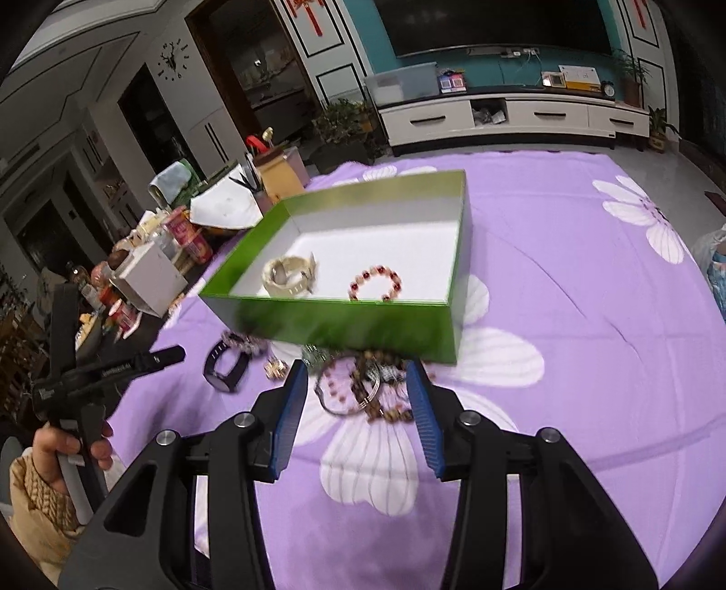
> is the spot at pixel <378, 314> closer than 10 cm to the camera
no
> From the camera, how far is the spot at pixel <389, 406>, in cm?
20.6 cm
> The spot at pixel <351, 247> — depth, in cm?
37.0 cm
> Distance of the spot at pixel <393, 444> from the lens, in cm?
18.2 cm
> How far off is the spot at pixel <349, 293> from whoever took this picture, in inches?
12.1 in
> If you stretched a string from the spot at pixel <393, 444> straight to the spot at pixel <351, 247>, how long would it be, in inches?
10.1 in
